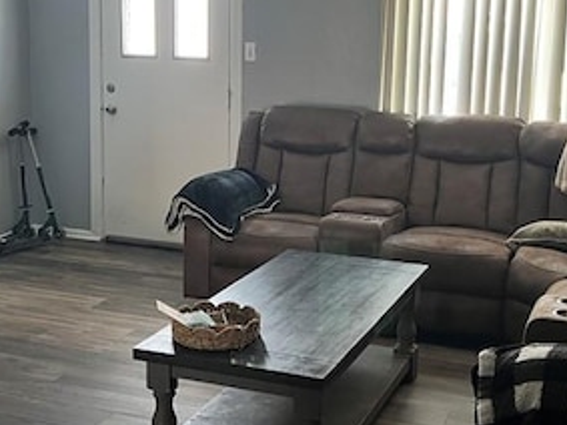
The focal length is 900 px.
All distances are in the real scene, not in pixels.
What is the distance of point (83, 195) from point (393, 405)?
314 centimetres

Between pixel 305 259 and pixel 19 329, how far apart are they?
1.48 metres

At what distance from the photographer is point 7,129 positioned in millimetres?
5820

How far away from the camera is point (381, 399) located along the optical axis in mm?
3553

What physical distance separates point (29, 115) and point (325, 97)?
2.08 metres

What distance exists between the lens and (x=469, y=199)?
15.7 ft

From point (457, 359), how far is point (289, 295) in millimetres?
1142

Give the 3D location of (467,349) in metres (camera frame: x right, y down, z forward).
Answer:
(0.88, 0.65, 4.37)

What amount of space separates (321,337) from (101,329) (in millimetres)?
1721

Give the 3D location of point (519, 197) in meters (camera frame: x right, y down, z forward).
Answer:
(1.23, -0.08, 4.70)

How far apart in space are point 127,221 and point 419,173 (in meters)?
2.12

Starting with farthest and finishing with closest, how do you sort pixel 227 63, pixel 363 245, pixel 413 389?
pixel 227 63 → pixel 363 245 → pixel 413 389

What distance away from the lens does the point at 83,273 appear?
5.33 metres

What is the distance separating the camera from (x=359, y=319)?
3235 mm

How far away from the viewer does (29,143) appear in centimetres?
600

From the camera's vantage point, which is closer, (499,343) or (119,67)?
(499,343)

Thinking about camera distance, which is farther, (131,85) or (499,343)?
(131,85)

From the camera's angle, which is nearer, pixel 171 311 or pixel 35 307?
pixel 171 311

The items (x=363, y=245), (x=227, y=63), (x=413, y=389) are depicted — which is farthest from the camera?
(x=227, y=63)

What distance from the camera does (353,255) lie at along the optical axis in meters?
4.55

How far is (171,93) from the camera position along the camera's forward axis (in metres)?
5.74

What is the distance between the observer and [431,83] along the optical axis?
17.0 feet

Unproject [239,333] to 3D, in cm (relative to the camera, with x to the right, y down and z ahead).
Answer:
(-14, 38, 289)
